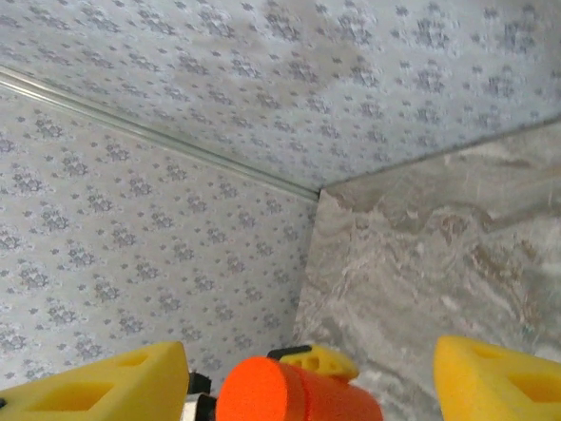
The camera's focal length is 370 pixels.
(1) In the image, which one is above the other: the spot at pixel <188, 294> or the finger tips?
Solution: The spot at pixel <188, 294>
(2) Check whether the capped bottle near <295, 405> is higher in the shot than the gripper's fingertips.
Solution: Nope
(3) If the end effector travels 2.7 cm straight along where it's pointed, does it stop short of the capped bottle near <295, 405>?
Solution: Yep
